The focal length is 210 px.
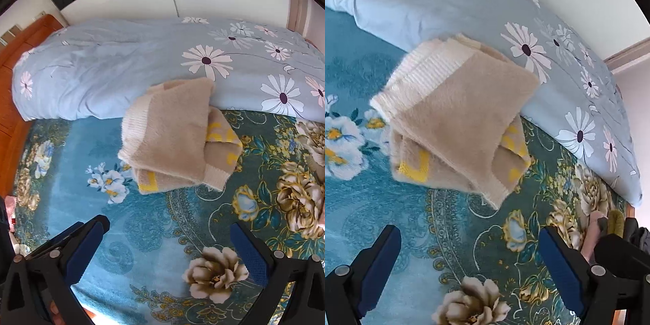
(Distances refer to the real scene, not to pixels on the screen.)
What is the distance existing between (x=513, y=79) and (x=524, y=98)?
48mm

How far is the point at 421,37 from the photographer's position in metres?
0.384

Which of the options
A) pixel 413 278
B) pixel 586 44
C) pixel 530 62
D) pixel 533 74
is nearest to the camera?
pixel 413 278

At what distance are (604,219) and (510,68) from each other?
52.5cm

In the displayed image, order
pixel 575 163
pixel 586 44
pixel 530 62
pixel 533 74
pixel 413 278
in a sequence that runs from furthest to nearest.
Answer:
pixel 586 44, pixel 575 163, pixel 530 62, pixel 533 74, pixel 413 278

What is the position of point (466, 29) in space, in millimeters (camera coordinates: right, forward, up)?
(-43, 427, 317)

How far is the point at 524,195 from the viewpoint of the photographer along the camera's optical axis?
47.2 cm

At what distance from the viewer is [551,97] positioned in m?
0.546

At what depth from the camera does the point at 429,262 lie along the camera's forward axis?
30.7cm

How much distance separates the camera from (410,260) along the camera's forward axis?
0.289 metres

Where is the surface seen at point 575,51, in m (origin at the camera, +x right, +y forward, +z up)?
(0.443, 0.874, 0.547)

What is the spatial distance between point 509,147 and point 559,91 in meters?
0.269

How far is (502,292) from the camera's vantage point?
0.369 m

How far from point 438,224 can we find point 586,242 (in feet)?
1.566

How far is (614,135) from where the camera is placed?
2.629ft

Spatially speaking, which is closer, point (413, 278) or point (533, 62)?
point (413, 278)

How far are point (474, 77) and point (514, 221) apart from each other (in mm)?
300

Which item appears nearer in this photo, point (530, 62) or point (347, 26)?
point (347, 26)

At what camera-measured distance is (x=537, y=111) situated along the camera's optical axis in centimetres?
52.6

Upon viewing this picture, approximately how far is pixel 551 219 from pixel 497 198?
0.188 metres

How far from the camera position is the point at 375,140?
12.15 inches

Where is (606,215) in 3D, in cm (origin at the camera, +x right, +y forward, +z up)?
(45.8, 69.4, -19.5)

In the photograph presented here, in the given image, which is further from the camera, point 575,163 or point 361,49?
point 575,163
